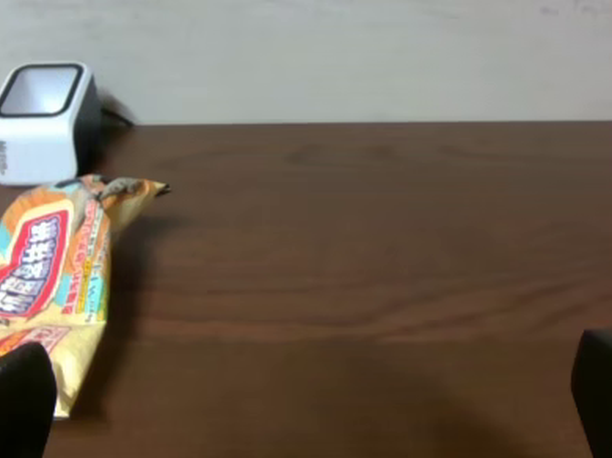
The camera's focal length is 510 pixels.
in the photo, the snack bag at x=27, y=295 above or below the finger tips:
above
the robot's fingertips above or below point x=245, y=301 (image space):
below
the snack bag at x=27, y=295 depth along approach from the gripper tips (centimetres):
18
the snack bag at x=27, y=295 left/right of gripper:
left
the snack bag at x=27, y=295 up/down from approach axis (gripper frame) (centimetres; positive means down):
11
